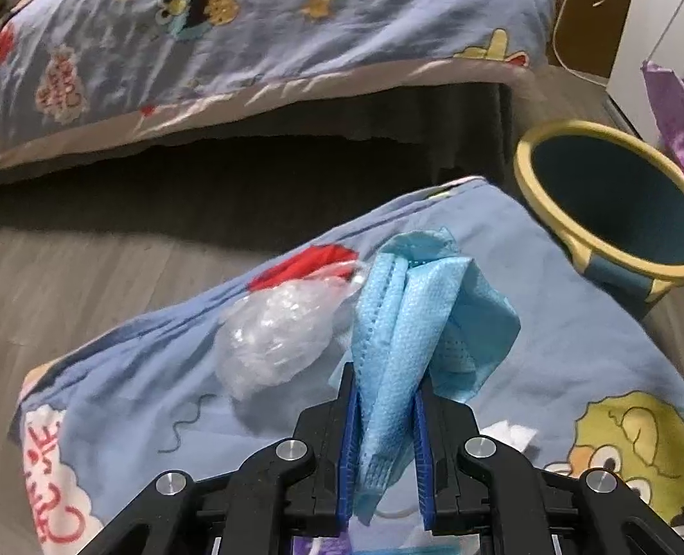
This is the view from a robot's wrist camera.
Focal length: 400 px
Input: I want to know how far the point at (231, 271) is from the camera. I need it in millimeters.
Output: It's roughly 642 millimeters from the lens.
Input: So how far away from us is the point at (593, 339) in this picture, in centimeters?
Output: Close to 26.4 centimeters.
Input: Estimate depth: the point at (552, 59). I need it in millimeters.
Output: Roughly 1166 millimeters.
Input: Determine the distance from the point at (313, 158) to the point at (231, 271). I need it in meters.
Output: 0.312 meters or so.
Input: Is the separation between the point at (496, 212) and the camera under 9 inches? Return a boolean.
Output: false
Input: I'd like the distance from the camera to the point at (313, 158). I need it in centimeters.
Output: Roughly 80.2 centimeters.
